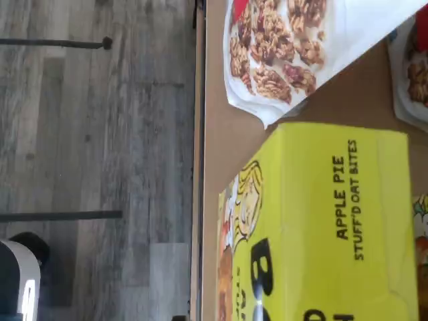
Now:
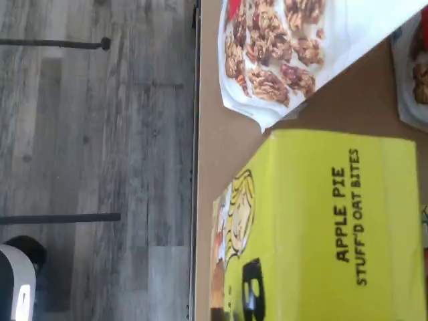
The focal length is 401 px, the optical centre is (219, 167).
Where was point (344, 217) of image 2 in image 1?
[343, 200]
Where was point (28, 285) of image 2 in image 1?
[33, 280]
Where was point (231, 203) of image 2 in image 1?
[238, 193]
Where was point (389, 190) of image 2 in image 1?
[383, 176]
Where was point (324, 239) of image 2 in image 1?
[326, 219]
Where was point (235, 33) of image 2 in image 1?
[240, 35]
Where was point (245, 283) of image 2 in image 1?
[254, 262]
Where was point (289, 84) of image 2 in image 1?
[292, 83]
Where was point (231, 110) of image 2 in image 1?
[236, 108]
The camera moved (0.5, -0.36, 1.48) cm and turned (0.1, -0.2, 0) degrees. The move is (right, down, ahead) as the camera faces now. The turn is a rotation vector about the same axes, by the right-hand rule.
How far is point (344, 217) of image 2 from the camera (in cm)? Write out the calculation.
In image 1: (343, 200)
Lens distortion: small
Corrected for the turn = (343, 200) rotated by (-0.1, 0.2, 0) degrees = (345, 201)
Disparity in y = 201 - 217 = -16 px
Pixels from centre = 201 - 167 = 34 px
Depth = (focal length * move down - pixels from centre * move ahead) / disparity = (401 * (-0.36) - 34 * 1.48) / (-16) = (-144.36 - 50.32) / (-16) = -194.68 / (-16) = 12.2 cm
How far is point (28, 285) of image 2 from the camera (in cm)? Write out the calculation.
In image 1: (33, 280)
Lens distortion: small
Corrected for the turn = (33, 280) rotated by (-0.1, 0.2, 0) degrees = (35, 281)
Disparity in x = 35 - 28 = 7 px, too small to triangulate
Depth ≈ 66.2 cm
